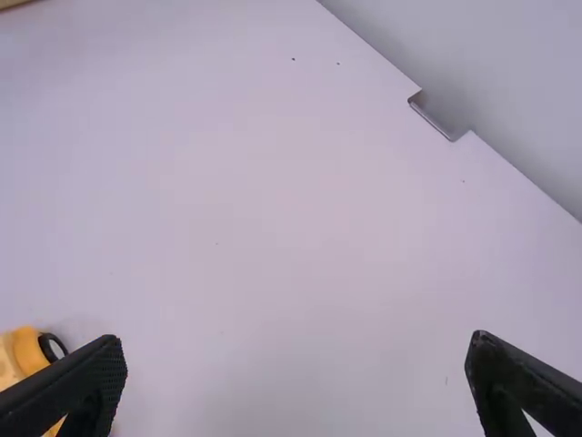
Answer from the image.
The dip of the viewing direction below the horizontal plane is 63 deg.
